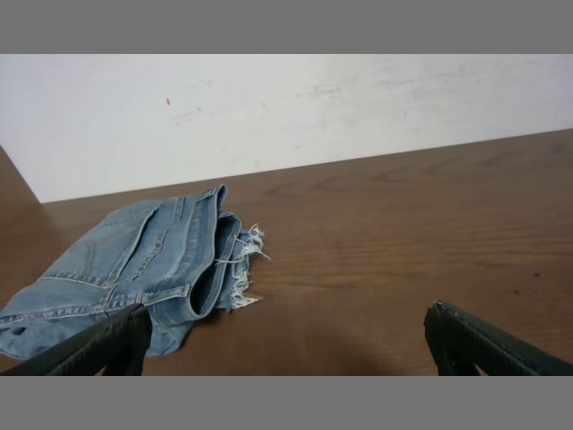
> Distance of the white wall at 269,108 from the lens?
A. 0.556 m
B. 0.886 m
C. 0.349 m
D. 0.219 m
A.
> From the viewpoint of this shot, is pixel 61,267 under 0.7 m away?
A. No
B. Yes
B.
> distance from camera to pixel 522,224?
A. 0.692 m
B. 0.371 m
B.
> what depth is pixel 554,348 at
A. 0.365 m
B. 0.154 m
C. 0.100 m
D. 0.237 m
D.
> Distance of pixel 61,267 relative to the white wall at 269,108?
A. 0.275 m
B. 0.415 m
B.
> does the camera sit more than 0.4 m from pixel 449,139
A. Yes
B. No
A.
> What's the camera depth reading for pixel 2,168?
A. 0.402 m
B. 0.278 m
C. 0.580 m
C.
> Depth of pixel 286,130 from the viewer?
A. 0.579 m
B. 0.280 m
A.
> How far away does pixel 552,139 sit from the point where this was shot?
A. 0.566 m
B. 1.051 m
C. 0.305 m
A.
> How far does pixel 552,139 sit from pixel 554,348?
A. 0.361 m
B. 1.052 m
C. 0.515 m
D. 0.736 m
C.
